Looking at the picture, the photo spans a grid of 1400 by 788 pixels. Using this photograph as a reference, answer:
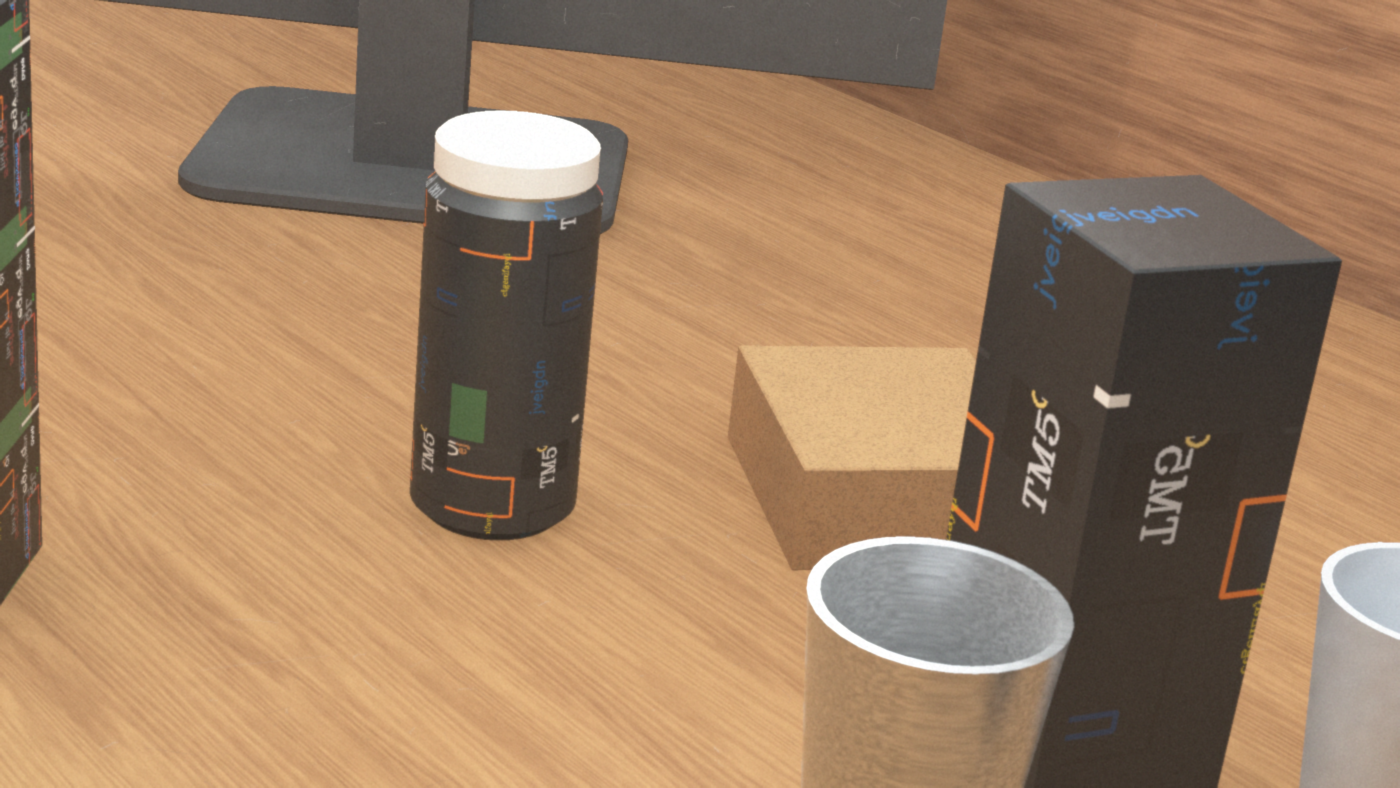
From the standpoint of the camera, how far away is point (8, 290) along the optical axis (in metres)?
0.71

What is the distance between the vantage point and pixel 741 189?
47.16 inches

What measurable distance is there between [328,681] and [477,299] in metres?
0.14

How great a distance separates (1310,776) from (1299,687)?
0.09 metres

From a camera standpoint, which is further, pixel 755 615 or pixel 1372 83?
pixel 1372 83

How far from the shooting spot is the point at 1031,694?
0.56m

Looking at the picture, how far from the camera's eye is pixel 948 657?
61.4 cm

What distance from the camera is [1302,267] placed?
60.4cm

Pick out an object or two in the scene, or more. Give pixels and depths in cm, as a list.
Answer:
- monitor (431, 83): 112.7 cm
- jar (505, 323): 77.2 cm

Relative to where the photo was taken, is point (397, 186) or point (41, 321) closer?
point (41, 321)

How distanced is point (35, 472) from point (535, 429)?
0.565 feet

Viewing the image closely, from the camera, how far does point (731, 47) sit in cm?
114.1

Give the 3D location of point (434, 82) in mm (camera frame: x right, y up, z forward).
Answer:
(-135, 158, 1127)

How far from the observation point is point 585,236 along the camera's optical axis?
0.78m

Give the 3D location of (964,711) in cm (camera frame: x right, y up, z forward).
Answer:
(6.6, -7.9, 55.1)

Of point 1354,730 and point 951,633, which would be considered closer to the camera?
point 951,633

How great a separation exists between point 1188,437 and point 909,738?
12.5cm

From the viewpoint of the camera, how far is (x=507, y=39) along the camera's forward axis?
1.14 m
